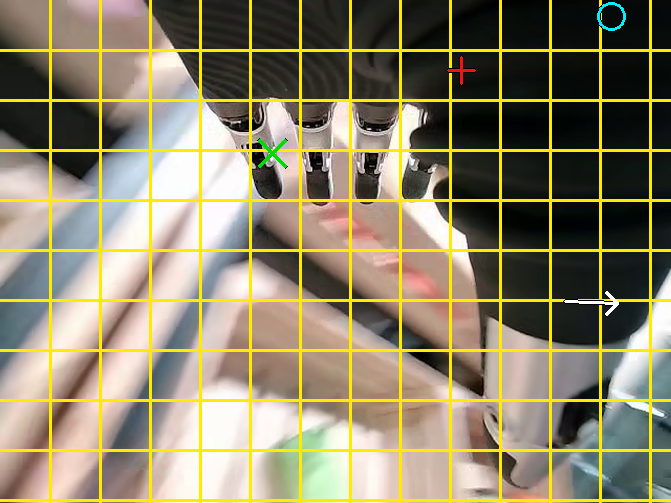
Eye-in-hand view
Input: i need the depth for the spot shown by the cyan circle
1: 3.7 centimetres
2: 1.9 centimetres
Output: 1
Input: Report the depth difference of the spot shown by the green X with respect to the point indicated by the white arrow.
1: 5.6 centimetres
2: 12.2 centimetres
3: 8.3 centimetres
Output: 3
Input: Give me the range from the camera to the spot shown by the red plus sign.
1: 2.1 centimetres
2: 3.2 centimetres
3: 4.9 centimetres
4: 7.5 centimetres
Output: 3
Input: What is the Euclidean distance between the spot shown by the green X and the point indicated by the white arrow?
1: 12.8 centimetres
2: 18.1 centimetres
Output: 1
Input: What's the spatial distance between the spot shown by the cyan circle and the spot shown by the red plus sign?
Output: 1.8 centimetres.
